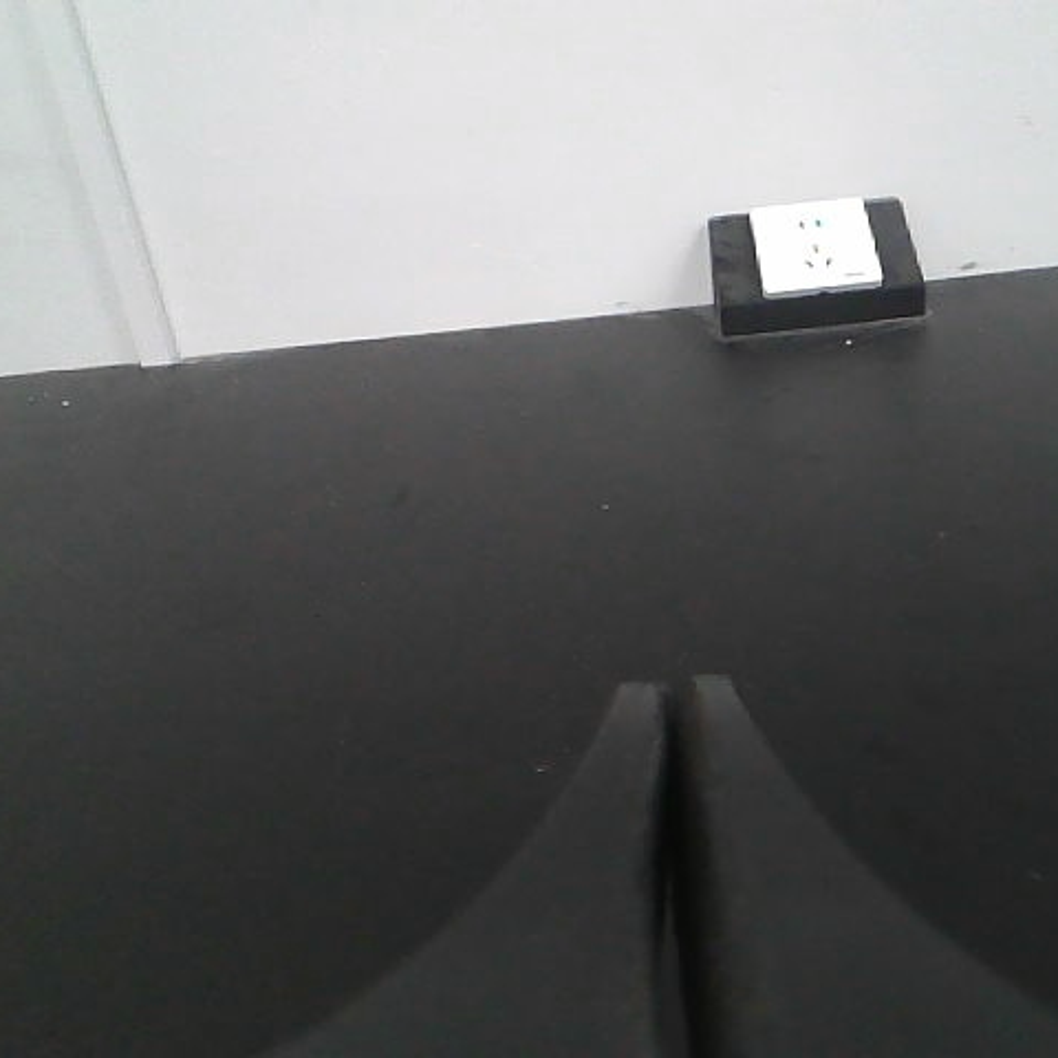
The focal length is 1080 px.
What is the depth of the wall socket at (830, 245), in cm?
79.9
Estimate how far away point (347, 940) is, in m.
0.311
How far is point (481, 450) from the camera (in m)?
0.630
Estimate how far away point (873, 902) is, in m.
0.076
